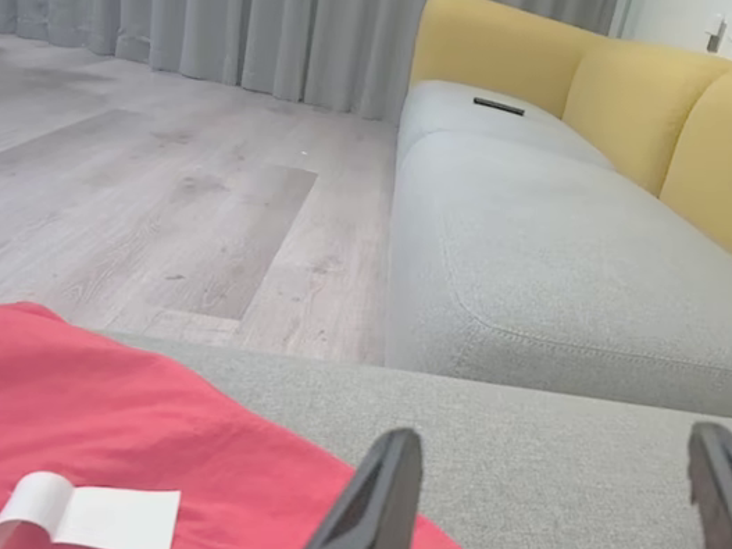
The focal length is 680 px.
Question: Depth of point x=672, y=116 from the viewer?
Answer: That's 1.66 m.

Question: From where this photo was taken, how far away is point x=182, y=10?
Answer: It's roughly 3.69 m from the lens.

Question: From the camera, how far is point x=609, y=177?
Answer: It's roughly 1.46 m from the lens.

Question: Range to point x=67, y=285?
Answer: Depth: 1.36 m.

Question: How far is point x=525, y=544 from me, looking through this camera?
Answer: I'd estimate 0.29 m.

